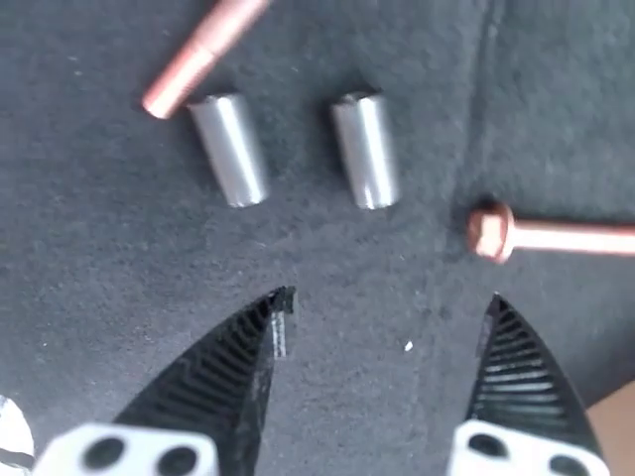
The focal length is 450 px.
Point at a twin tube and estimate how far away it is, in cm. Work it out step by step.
Location: (364, 150)
Edge pixels: (356, 92), (375, 208)
Apparent size = √((375 - 356)² + (208 - 92)²) = 118 px
True size ≈ 4.2 cm
Depth = focal length · true size / apparent size = 450 · 4.2 / 118 = 16.0 cm
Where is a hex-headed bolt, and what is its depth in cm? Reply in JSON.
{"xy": [551, 236], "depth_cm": 18.1}
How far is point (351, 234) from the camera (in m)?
0.184
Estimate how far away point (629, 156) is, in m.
0.171
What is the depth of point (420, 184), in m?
0.175
